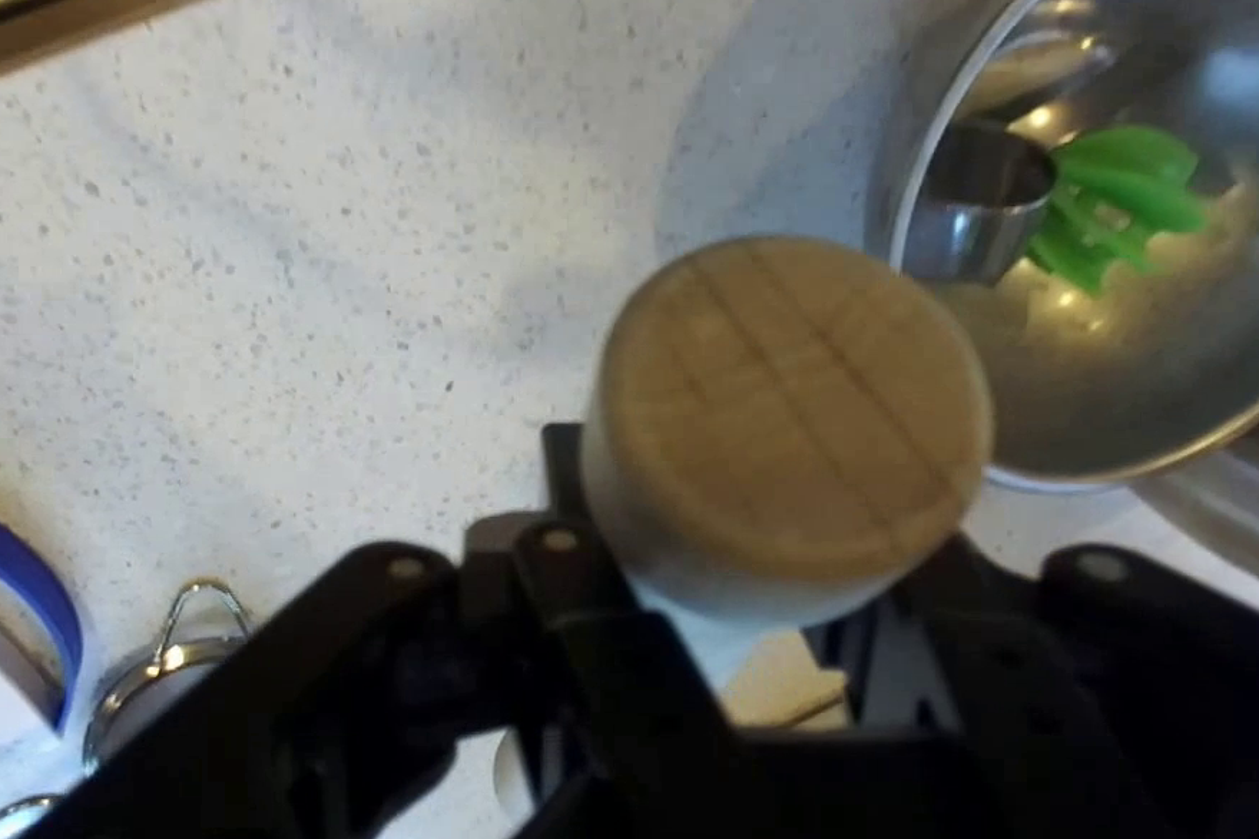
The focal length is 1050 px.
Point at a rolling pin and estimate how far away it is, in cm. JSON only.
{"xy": [791, 418], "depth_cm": 11.1}
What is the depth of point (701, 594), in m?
0.116
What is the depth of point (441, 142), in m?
0.334
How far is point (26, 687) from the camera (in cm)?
37.5
